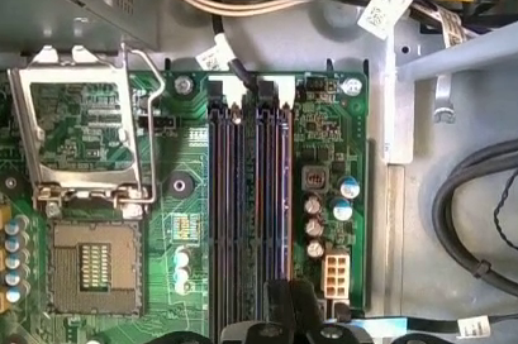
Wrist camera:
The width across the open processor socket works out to 0.04m.
